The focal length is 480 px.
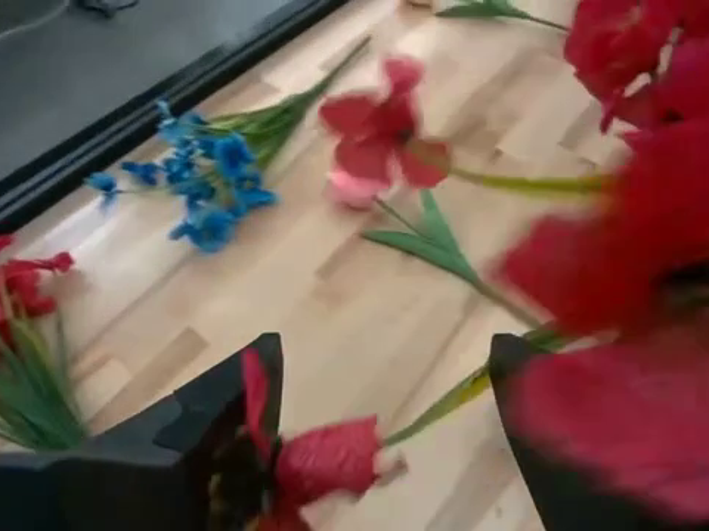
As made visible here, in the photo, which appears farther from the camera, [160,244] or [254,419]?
[160,244]

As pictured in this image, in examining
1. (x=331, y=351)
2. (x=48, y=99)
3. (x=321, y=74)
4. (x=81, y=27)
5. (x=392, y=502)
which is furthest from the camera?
(x=81, y=27)

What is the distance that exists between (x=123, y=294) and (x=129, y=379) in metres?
0.075

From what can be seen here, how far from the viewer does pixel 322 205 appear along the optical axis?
43.6cm

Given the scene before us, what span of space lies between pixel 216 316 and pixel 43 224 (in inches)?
7.40

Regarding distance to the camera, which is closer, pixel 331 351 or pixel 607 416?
pixel 607 416

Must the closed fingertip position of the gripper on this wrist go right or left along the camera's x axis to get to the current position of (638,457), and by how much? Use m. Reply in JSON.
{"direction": "right", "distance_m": 0.028}

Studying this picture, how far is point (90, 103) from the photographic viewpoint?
1.838 metres

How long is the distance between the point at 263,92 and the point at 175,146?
0.128m

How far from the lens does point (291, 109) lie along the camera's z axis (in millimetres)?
490

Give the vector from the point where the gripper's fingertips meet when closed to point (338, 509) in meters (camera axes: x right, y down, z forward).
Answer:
(-0.018, 0.137, 0.195)

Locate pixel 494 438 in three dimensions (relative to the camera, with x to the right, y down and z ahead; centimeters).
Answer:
(9.6, 12.0, 33.0)

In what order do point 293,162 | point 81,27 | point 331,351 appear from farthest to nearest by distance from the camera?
1. point 81,27
2. point 293,162
3. point 331,351

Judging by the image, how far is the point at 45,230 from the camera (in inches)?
16.28

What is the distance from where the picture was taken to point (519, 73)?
0.539m

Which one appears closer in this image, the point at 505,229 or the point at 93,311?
the point at 93,311

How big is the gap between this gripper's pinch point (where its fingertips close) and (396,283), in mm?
286

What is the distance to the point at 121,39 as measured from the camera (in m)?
2.064

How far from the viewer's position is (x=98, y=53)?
200.4 cm

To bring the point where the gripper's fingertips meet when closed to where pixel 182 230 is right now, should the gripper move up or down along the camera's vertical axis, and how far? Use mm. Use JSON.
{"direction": "up", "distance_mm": 49}

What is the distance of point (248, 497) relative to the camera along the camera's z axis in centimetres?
8.0

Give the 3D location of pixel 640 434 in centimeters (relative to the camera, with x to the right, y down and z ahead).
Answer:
(3.8, 2.2, 6.3)

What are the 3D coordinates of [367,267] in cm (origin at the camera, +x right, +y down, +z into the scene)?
(1.0, 0.2, 40.1)

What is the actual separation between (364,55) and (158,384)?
0.419 m

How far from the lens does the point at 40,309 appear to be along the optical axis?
14.55 inches

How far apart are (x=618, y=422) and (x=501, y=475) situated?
283 millimetres

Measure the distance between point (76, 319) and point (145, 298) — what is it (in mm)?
55
